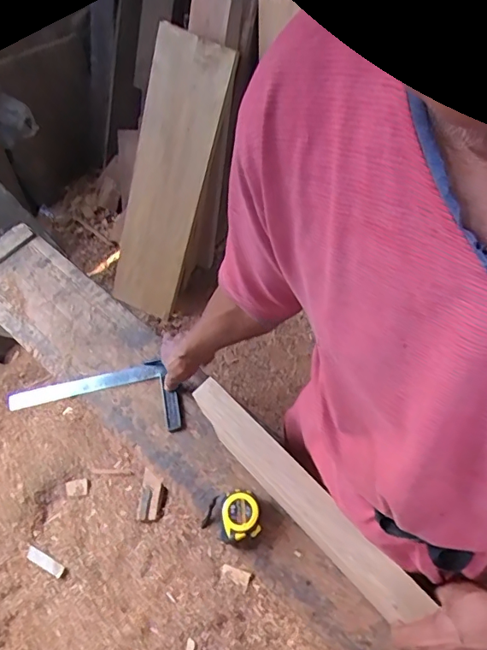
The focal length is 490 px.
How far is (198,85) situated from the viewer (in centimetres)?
105.0

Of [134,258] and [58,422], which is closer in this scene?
[58,422]

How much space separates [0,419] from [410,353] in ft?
4.057

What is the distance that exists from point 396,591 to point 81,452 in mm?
744

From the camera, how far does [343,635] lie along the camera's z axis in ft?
2.195

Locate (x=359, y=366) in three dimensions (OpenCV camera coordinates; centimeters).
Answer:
(8.1, 2.9, 34.0)

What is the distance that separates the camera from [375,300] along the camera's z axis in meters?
0.287

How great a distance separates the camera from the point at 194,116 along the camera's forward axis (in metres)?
1.090

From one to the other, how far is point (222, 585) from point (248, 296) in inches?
22.77

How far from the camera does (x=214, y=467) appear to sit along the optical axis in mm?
786

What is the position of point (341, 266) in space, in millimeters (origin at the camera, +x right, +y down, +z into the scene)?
(59, -36, 296)

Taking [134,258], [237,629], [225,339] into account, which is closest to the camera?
[225,339]

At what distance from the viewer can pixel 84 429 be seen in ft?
3.657

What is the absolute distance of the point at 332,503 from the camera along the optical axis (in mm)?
562

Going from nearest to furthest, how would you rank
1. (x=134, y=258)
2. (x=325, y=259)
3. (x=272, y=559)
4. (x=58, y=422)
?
(x=325, y=259)
(x=272, y=559)
(x=58, y=422)
(x=134, y=258)

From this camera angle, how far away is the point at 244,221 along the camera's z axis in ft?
1.219

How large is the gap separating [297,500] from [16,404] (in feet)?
1.803

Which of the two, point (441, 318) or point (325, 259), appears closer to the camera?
point (441, 318)

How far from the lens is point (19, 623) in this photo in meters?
0.900

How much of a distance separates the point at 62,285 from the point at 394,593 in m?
0.746

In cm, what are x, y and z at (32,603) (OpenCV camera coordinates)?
(-39.2, 51.7, 90.7)

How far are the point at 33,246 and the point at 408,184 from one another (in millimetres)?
840
